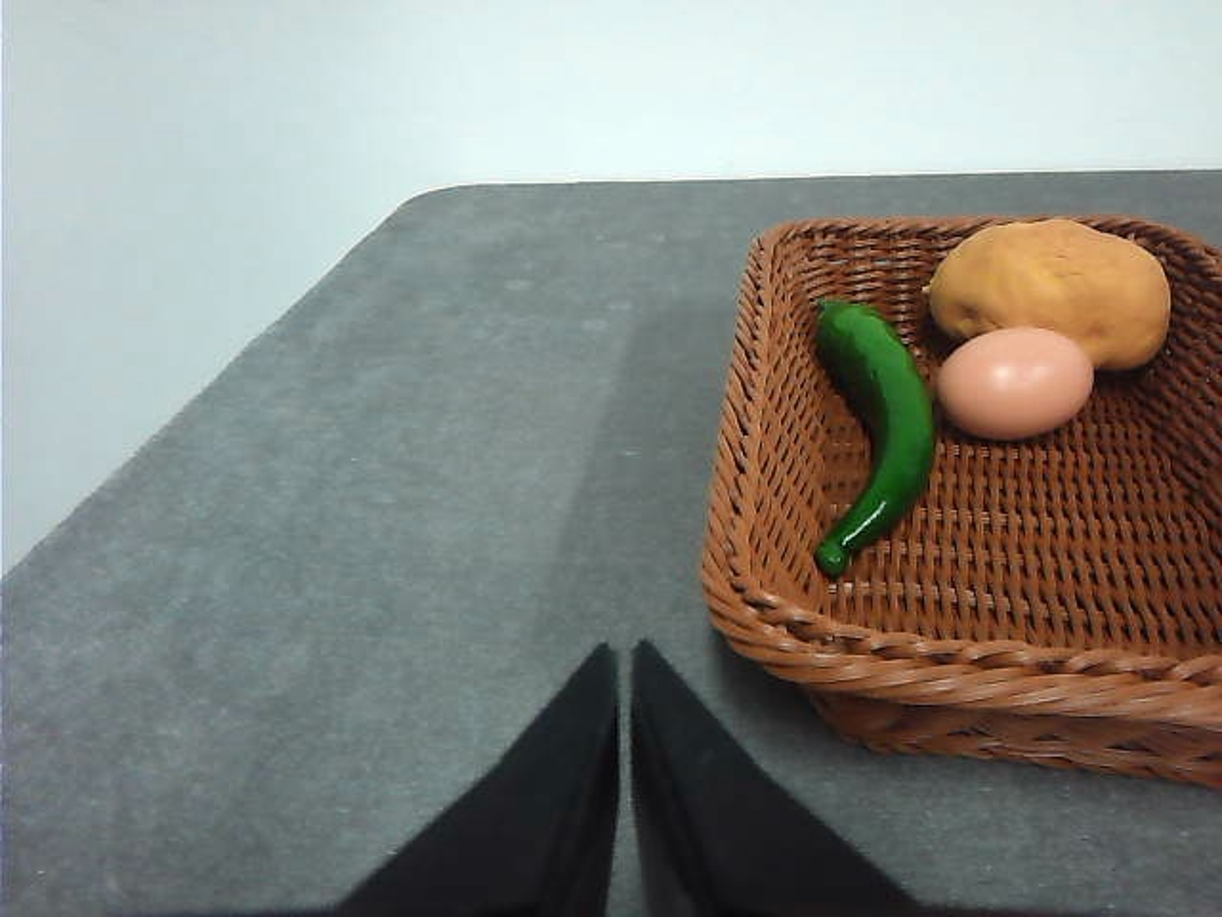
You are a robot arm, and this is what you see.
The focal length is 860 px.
For the green chilli pepper @ (867, 362) versus the wicker basket @ (1033, 619) in the camera frame, the vertical direction is up.
The answer for where the wicker basket @ (1033, 619) is vertically in the image relative to the potato @ (1072, 277) is down.
In image terms, the vertical direction the wicker basket @ (1033, 619) must move to reach the egg @ (1016, 383) is up.
If the green chilli pepper @ (867, 362) were picked up and set down at the potato @ (1072, 277), it would have traveled across the image to the right.
